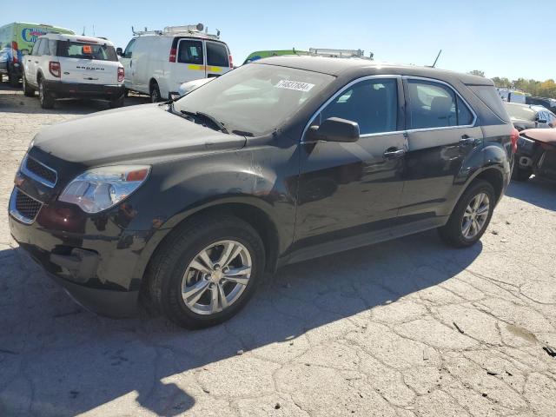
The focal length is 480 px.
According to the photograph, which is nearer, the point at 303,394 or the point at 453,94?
the point at 303,394

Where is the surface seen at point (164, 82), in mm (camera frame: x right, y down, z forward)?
(-3068, -3421, 12883)

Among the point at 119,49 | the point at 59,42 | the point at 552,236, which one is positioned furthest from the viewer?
the point at 119,49

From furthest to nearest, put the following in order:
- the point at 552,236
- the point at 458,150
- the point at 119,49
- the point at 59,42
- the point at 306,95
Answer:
the point at 119,49, the point at 59,42, the point at 552,236, the point at 458,150, the point at 306,95

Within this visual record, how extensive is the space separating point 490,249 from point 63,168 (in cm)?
434

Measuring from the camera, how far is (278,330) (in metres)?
3.22

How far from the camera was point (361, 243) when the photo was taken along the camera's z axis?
3879 mm

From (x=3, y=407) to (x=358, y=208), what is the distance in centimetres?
258

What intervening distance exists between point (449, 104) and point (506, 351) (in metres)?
2.27

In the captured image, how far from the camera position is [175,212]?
2.70 m

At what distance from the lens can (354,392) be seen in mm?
2713

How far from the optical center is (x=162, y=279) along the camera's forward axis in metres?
2.81

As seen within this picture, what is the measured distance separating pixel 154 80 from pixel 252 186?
38.1ft

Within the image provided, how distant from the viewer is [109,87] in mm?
11914

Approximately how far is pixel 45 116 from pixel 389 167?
372 inches

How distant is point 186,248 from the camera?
282cm

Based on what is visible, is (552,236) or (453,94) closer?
(453,94)

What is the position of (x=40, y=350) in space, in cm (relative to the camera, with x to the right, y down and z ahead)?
(-137, 82, 275)

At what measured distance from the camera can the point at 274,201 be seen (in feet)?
10.3

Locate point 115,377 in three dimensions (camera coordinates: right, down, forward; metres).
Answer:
(-0.89, 0.93, 2.61)

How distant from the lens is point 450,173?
14.3 ft

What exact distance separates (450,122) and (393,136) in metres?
0.88

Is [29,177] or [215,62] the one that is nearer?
[29,177]
